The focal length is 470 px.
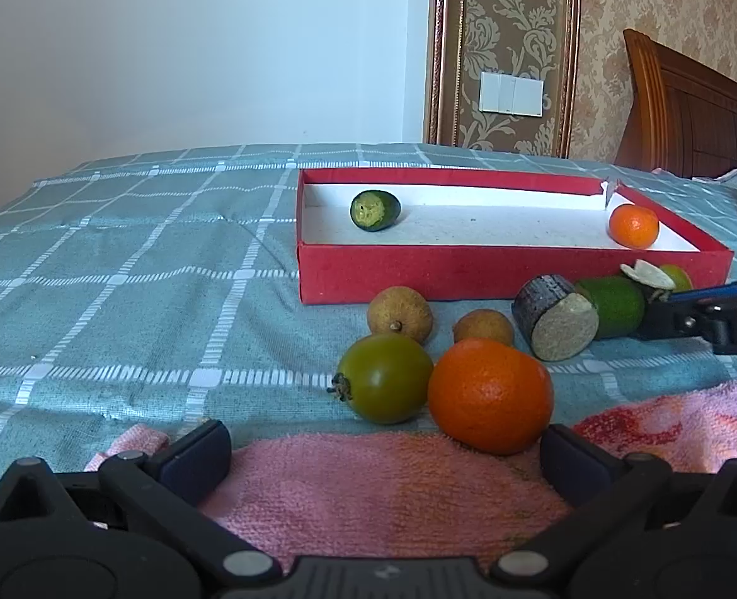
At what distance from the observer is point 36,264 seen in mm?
295

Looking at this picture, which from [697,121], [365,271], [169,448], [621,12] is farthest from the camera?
[697,121]

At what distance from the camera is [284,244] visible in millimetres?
327

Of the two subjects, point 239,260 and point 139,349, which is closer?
point 139,349

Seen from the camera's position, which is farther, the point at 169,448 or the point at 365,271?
the point at 365,271

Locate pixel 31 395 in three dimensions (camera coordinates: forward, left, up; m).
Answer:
(0.169, 0.152, -0.041)

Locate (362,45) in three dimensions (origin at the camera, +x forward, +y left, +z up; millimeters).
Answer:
(878, 16, 529)

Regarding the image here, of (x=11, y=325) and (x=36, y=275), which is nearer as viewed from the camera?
(x=11, y=325)

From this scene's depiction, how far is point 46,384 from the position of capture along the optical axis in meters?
0.175

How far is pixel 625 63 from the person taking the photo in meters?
1.064

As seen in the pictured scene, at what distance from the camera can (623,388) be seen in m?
0.188

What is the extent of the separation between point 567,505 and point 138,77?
37.55 inches

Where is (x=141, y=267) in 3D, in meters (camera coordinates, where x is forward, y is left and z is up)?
(0.292, 0.154, 0.023)

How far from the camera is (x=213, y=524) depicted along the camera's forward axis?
2.72 inches

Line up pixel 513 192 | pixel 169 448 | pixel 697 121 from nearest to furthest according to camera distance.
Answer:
1. pixel 169 448
2. pixel 513 192
3. pixel 697 121

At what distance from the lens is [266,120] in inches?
34.90

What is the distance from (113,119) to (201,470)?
895 millimetres

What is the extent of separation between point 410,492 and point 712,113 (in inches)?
65.09

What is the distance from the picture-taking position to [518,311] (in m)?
0.216

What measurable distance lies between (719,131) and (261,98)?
1428mm

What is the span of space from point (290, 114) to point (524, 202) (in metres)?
0.631

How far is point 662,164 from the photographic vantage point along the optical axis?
106.4 centimetres

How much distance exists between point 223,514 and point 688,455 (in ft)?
0.495
